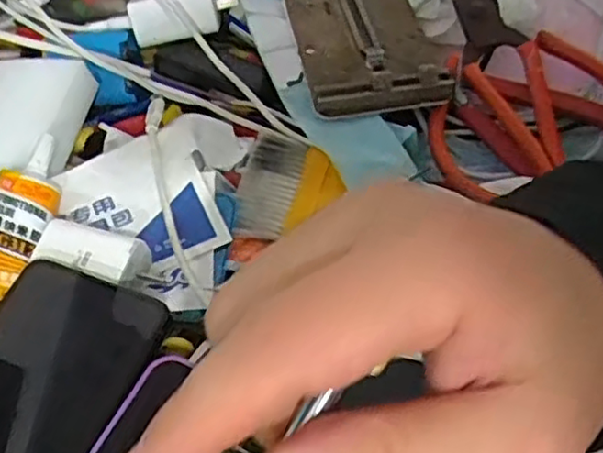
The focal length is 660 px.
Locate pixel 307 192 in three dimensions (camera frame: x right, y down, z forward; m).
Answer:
(0.003, -0.018, 0.354)

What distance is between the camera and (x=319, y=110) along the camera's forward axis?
0.37m

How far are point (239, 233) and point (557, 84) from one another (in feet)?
0.69

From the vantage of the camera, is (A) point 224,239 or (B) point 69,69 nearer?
(A) point 224,239

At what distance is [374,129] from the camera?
14.40 inches

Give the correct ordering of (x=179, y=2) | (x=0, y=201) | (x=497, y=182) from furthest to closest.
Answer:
(x=179, y=2) → (x=497, y=182) → (x=0, y=201)

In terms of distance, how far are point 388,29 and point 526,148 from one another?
10.9 centimetres

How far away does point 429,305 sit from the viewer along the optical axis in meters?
0.14

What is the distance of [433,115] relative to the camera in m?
0.38

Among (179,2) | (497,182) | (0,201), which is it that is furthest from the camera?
(179,2)

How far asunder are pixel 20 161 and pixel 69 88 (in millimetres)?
50

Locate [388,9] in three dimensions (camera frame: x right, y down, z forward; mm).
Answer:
(55, -136, 419)

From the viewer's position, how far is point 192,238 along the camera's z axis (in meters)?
0.33

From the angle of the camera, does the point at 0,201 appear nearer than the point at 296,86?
Yes

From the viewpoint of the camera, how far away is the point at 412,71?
0.38 meters

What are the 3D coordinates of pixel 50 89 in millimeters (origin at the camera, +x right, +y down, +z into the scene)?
(-140, -77, 371)

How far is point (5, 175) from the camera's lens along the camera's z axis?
1.050ft

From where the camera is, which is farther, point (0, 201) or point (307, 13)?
point (307, 13)

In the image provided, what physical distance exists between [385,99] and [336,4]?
8.7cm

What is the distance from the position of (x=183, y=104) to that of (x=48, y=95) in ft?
0.25

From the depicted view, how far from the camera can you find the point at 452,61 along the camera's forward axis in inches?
15.06

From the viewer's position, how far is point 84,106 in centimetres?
38.4

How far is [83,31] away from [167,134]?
127 millimetres
